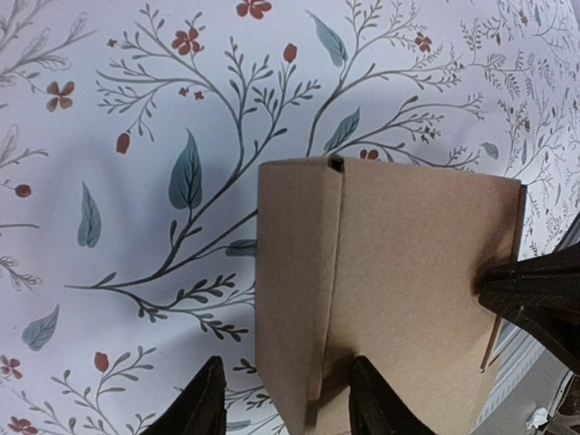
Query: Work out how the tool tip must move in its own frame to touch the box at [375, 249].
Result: right 2.5 centimeters; up 4.0 centimeters; forward 1.3 centimeters
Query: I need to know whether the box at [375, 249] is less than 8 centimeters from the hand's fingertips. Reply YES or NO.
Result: YES
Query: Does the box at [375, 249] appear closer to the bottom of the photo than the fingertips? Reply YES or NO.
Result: NO
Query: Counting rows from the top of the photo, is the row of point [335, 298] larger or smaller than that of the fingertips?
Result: smaller
